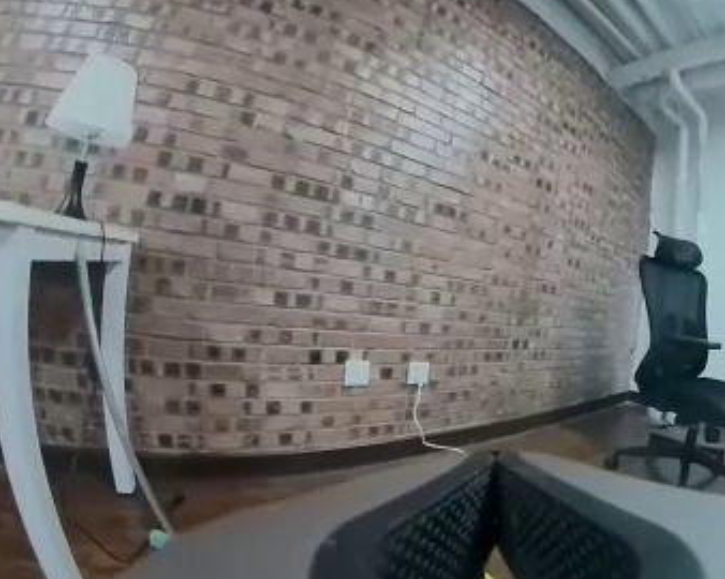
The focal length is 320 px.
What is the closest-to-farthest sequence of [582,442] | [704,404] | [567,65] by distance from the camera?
[704,404] → [582,442] → [567,65]

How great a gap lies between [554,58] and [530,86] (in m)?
0.351

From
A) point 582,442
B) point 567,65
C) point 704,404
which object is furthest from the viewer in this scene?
point 567,65

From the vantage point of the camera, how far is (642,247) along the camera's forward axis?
1.857 m

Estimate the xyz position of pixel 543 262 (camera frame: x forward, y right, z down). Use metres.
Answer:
(1.492, 0.921, -0.147)

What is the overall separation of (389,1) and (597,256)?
1.804m

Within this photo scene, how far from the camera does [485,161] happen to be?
1333 millimetres

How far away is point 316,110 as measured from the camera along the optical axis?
43.49 inches

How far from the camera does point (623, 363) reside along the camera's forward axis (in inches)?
73.85

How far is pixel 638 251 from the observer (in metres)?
1.833

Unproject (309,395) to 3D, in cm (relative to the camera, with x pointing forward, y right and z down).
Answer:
(117.4, -19.7, 37.0)

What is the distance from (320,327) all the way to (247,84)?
0.845m

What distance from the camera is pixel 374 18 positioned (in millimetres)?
1117

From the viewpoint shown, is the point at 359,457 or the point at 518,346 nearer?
the point at 359,457

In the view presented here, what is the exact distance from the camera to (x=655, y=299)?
3.385ft

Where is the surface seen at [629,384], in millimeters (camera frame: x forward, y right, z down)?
(1940, 2084, 813)

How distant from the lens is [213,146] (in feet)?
3.356

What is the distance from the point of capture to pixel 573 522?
5.7 cm

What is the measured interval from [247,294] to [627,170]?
2.468 m

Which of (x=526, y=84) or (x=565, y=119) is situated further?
(x=565, y=119)

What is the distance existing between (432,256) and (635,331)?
198.3cm

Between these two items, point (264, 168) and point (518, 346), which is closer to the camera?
point (264, 168)

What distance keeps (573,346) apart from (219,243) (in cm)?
184.5
